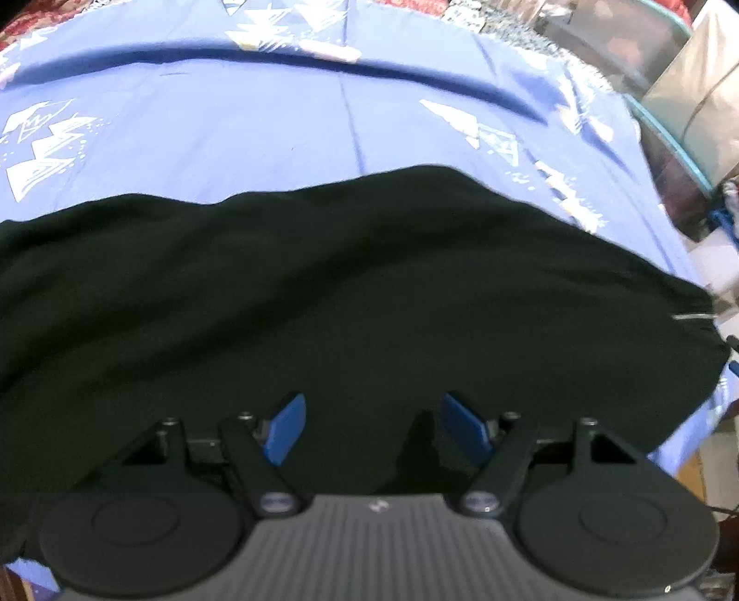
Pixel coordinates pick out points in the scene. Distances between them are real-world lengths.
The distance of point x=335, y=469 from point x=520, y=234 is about twenty-two centimetres.
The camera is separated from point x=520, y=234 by twenty-five centimetres.
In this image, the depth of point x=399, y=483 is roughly fifteen centimetres.
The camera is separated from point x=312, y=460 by fifteen centimetres.
